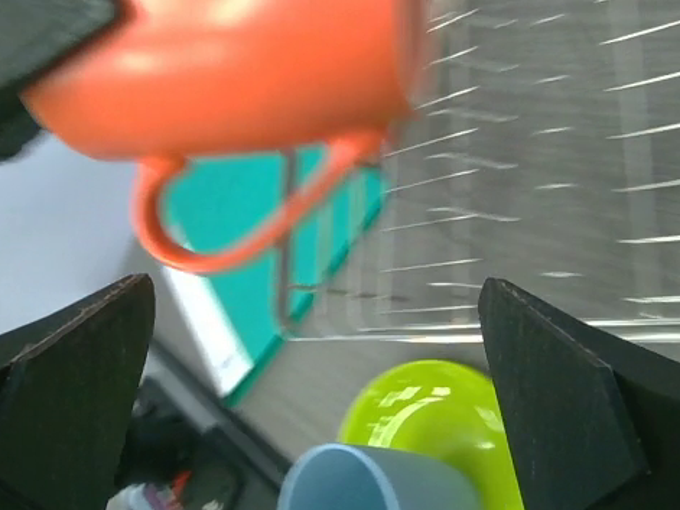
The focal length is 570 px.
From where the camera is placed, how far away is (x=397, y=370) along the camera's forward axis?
388mm

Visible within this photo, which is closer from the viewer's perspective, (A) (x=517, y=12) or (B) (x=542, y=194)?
(B) (x=542, y=194)

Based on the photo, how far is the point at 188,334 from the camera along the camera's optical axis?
585mm

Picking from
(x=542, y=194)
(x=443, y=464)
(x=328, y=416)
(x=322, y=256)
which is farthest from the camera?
(x=322, y=256)

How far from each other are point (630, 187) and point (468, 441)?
181 millimetres

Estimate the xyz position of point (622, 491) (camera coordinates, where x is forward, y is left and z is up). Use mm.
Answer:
(81, -39, -33)

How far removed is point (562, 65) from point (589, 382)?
0.34m

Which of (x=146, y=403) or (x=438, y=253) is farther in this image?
(x=146, y=403)

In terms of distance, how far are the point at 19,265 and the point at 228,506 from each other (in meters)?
0.41

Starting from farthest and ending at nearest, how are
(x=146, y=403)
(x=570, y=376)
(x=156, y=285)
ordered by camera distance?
(x=156, y=285) → (x=146, y=403) → (x=570, y=376)

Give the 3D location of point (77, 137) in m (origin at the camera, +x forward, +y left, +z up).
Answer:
(0.149, 0.071, 0.032)

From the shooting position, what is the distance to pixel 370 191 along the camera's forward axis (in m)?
0.46

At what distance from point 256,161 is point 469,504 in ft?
1.24

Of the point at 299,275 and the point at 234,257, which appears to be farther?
the point at 299,275

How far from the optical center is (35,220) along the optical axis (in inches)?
26.47

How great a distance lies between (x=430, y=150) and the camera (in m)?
0.44

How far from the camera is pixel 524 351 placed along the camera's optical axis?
0.12 meters

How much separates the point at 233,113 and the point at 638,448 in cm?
10.8

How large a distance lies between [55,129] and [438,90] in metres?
0.35

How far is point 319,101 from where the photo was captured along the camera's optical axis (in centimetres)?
13.6

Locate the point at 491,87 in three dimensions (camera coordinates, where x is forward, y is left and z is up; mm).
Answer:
(411, -111, 123)

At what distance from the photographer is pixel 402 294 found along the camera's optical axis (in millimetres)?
422

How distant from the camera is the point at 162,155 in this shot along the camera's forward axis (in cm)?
15.6
